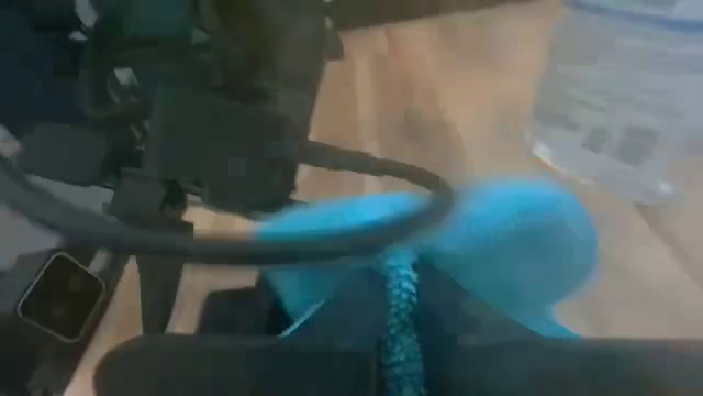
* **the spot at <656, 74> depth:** 18.9 cm.
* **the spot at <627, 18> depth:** 18.9 cm.
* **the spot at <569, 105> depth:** 24.3 cm.
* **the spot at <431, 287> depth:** 7.7 cm.
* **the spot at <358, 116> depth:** 36.2 cm.
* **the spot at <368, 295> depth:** 7.3 cm.
